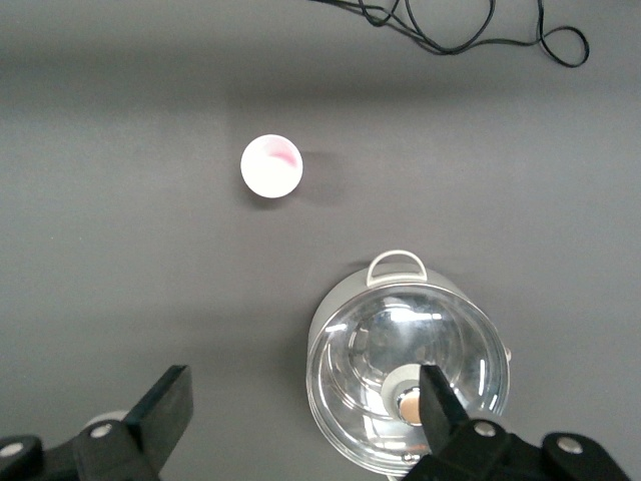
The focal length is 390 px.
How far do you reckon the point at (505, 272) is from the white pot @ (406, 387)? Tell me briefly.
About 0.269 m, straight-line.

Estimate the extra distance from the camera to the point at (460, 195) compared with the white pot @ (406, 387). Tell me briefly.
Estimated 0.153 m.

I want to know how far the point at (460, 195) is from the point at (562, 386). Tell me briefly.
roughly 0.338 m

Depth reading at the point at (602, 123)? Tell me briefly.
About 0.552 m from the camera.

The point at (505, 272) — depth? Answer in a sentence.
I'd estimate 0.577 m.

Estimate the depth separation of the point at (562, 386) relative to the point at (466, 449). Tell me briefly.
Approximately 0.499 m.

